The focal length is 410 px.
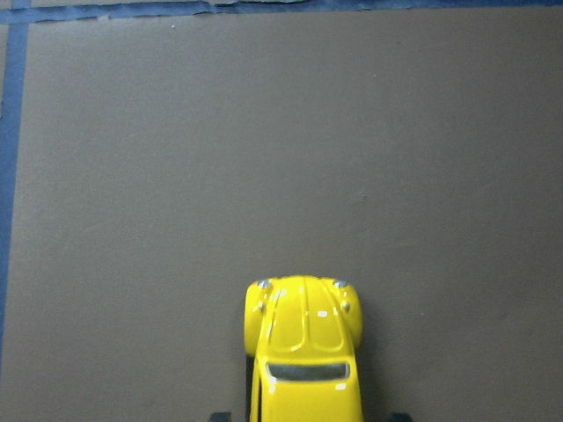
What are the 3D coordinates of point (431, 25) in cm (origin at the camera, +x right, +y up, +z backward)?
(8.4, 10.5, -22.9)

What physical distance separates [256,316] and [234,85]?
0.121 metres

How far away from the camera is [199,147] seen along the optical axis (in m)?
0.202

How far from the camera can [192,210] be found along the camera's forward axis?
19.3 cm

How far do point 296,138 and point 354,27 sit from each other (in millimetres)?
75

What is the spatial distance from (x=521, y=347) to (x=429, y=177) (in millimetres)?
88

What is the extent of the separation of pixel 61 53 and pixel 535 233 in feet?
0.842

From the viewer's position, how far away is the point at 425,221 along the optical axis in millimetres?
198

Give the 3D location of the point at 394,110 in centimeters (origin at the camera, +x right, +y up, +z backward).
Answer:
(5.9, 5.4, -21.3)

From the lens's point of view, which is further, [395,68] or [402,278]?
[395,68]

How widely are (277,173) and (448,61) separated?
0.377ft

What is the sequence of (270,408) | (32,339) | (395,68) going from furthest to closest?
(395,68), (32,339), (270,408)

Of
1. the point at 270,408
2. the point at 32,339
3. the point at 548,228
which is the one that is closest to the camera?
the point at 270,408

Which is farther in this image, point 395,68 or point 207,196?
point 395,68

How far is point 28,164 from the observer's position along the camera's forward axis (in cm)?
19.5

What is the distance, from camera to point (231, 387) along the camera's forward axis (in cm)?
17.4

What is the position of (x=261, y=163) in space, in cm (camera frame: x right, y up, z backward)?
(-1.0, 2.4, -20.2)

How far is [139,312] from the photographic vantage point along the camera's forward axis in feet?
0.590

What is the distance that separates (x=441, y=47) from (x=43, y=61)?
0.212 m

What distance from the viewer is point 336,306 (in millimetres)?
155

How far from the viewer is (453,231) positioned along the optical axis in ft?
0.647

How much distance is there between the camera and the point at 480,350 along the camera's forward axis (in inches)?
7.20

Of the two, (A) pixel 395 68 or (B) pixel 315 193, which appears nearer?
(B) pixel 315 193
